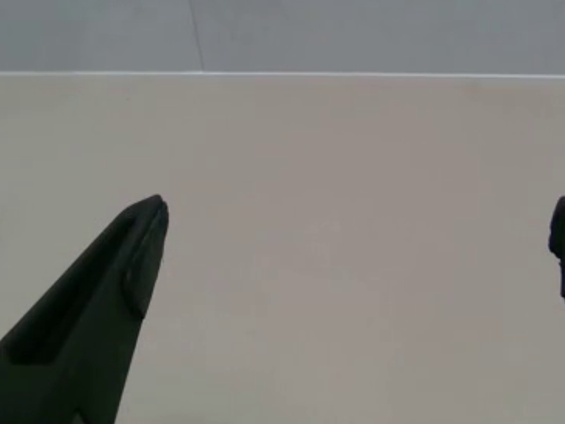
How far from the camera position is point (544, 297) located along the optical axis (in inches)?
14.78

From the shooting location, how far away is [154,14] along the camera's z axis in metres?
0.729

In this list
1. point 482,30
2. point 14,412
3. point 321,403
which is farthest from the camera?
point 482,30

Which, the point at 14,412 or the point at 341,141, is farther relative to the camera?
the point at 341,141

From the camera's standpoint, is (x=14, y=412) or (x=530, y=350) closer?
(x=14, y=412)

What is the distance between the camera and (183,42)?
2.456 feet

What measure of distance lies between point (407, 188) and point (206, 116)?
0.264 m

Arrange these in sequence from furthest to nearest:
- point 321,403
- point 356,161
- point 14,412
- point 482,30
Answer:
point 482,30, point 356,161, point 321,403, point 14,412

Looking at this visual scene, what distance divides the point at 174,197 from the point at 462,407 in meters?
0.322

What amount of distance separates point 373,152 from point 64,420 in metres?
0.488

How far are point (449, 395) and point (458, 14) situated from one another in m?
0.529

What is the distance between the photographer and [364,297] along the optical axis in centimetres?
39.1

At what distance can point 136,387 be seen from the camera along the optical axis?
35.1 centimetres

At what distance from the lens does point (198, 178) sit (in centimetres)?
52.3

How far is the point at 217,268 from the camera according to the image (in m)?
0.428

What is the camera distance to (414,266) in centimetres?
41.1

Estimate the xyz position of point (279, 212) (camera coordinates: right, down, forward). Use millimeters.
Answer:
(-3, 1, 474)

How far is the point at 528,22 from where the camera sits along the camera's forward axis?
65.4 centimetres

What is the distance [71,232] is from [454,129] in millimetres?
409

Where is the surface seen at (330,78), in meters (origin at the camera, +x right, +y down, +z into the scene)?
(0.063, -0.176, 0.669)

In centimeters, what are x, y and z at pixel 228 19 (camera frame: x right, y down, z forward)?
(-7.5, -26.8, 71.7)

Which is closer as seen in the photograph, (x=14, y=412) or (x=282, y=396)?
(x=14, y=412)

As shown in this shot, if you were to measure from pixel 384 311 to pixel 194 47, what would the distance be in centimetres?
52.8
